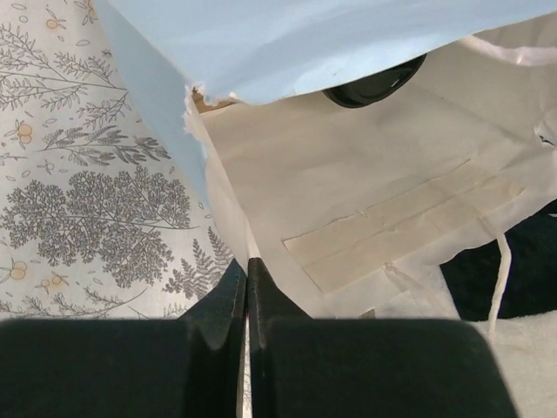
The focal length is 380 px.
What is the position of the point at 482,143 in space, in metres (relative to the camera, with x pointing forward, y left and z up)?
(0.270, -0.142, 0.046)

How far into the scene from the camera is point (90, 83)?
0.324m

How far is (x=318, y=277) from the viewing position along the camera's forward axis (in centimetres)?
19.9

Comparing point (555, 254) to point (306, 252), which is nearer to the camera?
point (306, 252)

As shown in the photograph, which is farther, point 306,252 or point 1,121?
point 1,121

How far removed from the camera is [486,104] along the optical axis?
26.5cm

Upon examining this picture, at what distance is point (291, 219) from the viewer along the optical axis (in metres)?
0.248

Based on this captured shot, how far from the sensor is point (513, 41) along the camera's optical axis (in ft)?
0.765

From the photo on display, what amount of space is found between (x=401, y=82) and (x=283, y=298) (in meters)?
0.233

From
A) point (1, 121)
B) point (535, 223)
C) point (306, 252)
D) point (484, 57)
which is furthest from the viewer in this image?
point (535, 223)

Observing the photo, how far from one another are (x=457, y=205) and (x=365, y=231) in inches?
2.42

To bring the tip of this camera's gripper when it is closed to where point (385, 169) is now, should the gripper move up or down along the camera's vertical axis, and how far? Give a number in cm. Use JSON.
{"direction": "up", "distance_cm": 4.9}

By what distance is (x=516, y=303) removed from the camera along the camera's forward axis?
0.296 m

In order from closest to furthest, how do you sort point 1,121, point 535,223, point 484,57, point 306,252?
1. point 306,252
2. point 484,57
3. point 1,121
4. point 535,223

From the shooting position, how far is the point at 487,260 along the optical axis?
0.314 meters

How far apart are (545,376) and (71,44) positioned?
0.463 meters

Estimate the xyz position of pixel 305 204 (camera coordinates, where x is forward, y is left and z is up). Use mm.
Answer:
(257, -18, 3)

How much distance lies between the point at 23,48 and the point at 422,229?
35.0 cm

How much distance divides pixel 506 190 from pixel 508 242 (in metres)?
0.097

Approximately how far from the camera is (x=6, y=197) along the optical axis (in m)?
0.296

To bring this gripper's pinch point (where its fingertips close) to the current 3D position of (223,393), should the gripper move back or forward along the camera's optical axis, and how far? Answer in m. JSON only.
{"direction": "back", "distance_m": 0.095}

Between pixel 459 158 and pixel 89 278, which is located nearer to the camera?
pixel 459 158

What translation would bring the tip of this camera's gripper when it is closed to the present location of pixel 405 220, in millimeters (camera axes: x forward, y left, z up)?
(86, -89, 13)

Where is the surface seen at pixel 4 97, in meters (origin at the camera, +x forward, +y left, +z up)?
(0.301, 0.232, 0.094)

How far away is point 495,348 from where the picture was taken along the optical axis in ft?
0.961

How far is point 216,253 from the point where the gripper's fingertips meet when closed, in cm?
20.6

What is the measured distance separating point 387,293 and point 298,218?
0.077 metres
